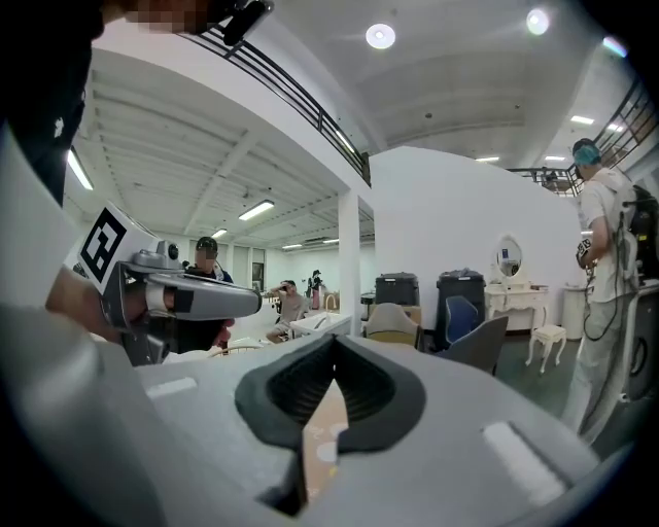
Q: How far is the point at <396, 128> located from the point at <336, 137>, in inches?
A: 151.5
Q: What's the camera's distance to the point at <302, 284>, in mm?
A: 6028
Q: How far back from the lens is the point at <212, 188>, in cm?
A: 187.4
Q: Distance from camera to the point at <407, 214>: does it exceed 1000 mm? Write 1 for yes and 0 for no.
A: 1
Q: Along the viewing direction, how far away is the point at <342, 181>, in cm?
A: 199.3
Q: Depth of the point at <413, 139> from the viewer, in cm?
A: 452.9
